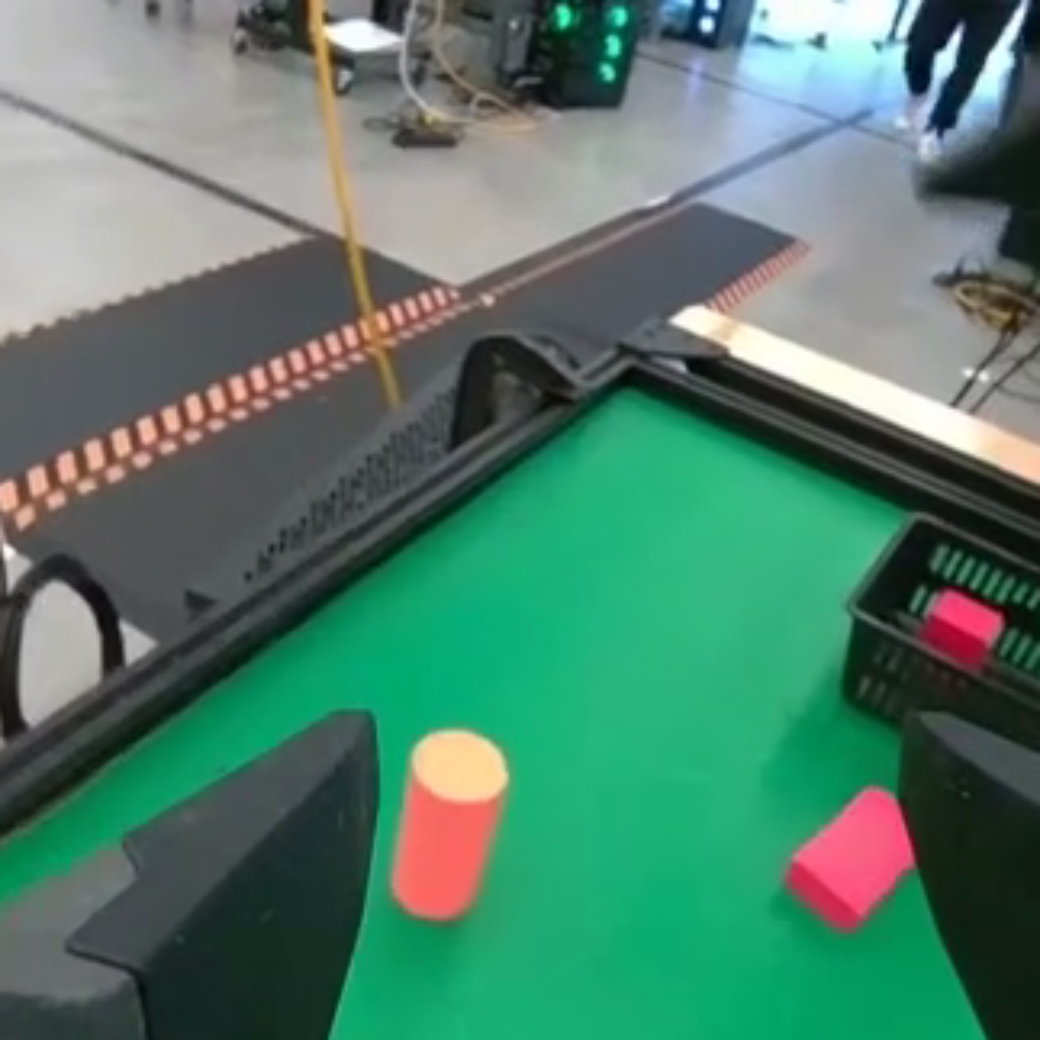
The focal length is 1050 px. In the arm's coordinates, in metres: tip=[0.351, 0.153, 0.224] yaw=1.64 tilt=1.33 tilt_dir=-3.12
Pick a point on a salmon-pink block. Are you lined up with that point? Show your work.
Salmon-pink block: at (851, 864)
Spot straight below the gripper: below the picture
Gap right in the picture ≈ 0.145 m
Gap up in the picture ≈ 0.182 m
Picture right, in the arm's axes = (cos(yaw), sin(yaw)) = (cos(1.64), sin(1.64)) = (-0.069, 0.998)
Picture up, in the arm's axes = (-sin(yaw), cos(yaw)) = (-0.998, -0.069)
Move = gap right × picture right + gap up × picture up = 0.145 × (-0.069, 0.998) + 0.182 × (-0.998, -0.069) = (-0.192, 0.132) m
Goal = tip + move = (0.351, 0.153) + (-0.192, 0.132) = (0.159, 0.285) m
Length of the move = √((-0.192)² + 0.132²) = 0.233 m
Lined up (within 0.02 m)? 0.233 ≥ 0.02, so no
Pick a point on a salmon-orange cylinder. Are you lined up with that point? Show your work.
Salmon-orange cylinder: at (452, 809)
Spot straight below the gripper: below the picture
Gap right in the picture ≈ -0.007 m
Gap up in the picture ≈ 0.145 m
Picture right, in the arm's axes = (cos(yaw), sin(yaw)) = (cos(1.64), sin(1.64)) = (-0.069, 0.998)
Picture up, in the arm's axes = (-sin(yaw), cos(yaw)) = (-0.998, -0.069)
Move = gap right × picture right + gap up × picture up = -0.007 × (-0.069, 0.998) + 0.145 × (-0.998, -0.069) = (-0.144, -0.017) m
Goal = tip + move = (0.351, 0.153) + (-0.144, -0.017) = (0.207, 0.136) m
Length of the move = √((-0.144)² + (-0.017)²) = 0.145 m
Lined up (within 0.02 m)? 0.145 ≥ 0.02, so no
